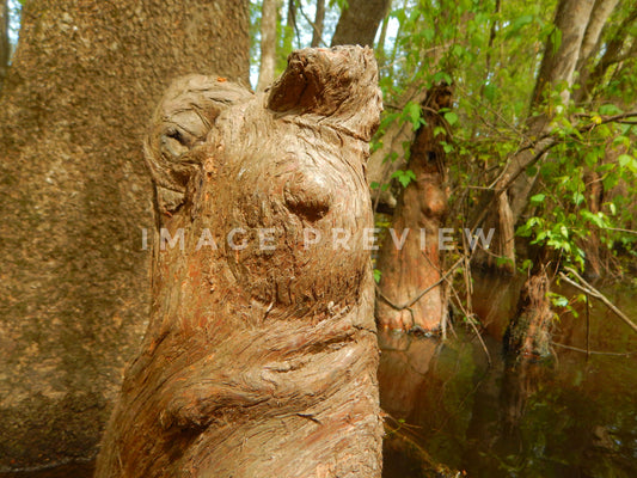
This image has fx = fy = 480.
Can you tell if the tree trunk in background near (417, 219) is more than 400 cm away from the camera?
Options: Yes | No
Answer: No
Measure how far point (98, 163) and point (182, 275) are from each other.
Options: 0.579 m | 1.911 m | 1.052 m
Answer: 0.579 m
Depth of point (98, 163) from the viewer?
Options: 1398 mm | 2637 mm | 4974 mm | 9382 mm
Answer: 1398 mm
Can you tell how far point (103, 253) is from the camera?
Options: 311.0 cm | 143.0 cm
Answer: 143.0 cm
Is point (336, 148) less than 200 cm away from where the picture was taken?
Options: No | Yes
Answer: Yes
